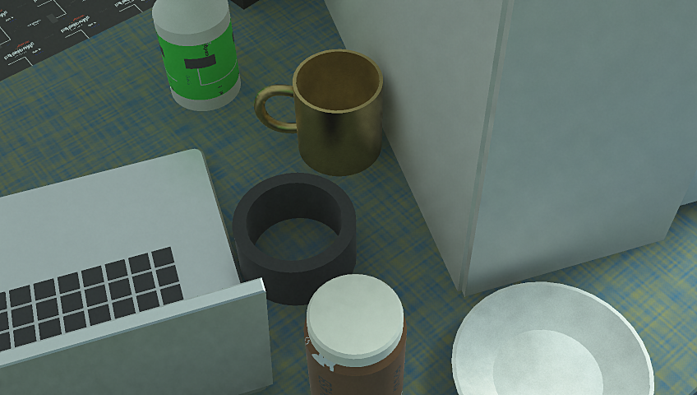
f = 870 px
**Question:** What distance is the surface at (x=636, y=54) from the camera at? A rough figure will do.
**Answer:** 52 centimetres

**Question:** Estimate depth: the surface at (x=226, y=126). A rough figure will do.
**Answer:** 81 centimetres

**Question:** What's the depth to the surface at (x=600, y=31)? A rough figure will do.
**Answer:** 50 centimetres

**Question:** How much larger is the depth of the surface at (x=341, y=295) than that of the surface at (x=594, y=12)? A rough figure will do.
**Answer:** 8 centimetres

